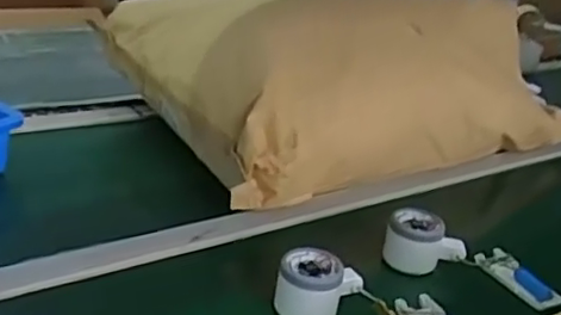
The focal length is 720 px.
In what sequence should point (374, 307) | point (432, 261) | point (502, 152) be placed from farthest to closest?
point (502, 152)
point (432, 261)
point (374, 307)

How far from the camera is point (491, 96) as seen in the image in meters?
0.982

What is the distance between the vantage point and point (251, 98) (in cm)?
81.0

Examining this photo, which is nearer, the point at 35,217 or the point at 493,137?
the point at 35,217

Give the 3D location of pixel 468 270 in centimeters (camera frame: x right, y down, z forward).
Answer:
(20.8, 12.4, 78.9)

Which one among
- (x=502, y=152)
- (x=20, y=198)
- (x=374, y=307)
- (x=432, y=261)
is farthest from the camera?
(x=502, y=152)

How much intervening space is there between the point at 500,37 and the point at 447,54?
0.427ft

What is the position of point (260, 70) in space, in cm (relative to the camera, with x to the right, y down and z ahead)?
(-2.3, -9.8, 81.1)

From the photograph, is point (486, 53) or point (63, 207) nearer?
point (63, 207)

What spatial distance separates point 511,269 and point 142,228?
415 mm

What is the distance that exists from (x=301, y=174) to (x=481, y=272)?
0.223m

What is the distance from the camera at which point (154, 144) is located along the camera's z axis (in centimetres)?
99.1

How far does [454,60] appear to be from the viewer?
0.979 metres

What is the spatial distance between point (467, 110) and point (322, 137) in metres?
0.276

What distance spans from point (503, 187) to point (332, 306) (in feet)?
1.761

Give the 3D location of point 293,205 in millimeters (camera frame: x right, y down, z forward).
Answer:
(15, 55, 810)

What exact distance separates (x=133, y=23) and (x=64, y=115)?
0.163m

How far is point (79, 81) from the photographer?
3.760 feet

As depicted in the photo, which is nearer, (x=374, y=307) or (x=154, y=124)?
(x=374, y=307)

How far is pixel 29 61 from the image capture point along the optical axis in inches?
44.64

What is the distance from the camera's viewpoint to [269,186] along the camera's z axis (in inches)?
30.91

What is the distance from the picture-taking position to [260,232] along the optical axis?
0.787m

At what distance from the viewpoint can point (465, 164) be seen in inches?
39.13
